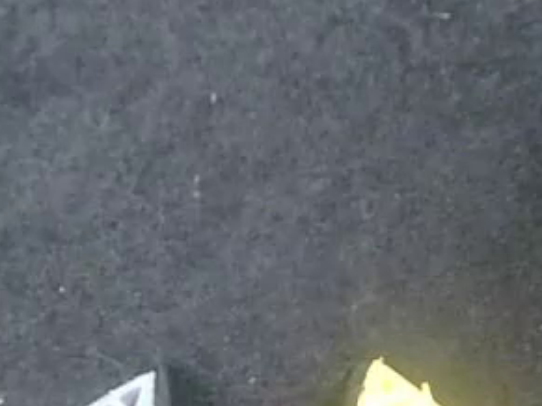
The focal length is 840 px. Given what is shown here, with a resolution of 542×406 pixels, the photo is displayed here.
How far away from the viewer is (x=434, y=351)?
0.412 ft

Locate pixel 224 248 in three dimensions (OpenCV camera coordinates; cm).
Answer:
(-0.7, 0.6, 12.0)

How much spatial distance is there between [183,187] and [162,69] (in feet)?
0.052

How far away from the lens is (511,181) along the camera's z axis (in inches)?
4.85

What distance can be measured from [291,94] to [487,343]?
4.7 centimetres

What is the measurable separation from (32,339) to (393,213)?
5.5 centimetres

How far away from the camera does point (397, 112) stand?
0.120 metres

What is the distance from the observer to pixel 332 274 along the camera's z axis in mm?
122

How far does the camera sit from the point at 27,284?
0.384ft

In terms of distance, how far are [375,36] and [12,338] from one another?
66mm

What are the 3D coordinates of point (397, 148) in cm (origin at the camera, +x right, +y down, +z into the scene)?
(1.8, -0.8, 12.1)

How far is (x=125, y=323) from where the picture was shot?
11.9 centimetres

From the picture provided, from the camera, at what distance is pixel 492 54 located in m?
0.120

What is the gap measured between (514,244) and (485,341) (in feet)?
0.050

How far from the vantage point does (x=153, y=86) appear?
0.115 metres

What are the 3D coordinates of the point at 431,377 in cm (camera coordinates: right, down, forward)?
(2.4, 2.6, 12.6)

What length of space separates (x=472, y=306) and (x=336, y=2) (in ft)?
0.157

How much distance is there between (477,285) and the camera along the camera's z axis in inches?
4.92
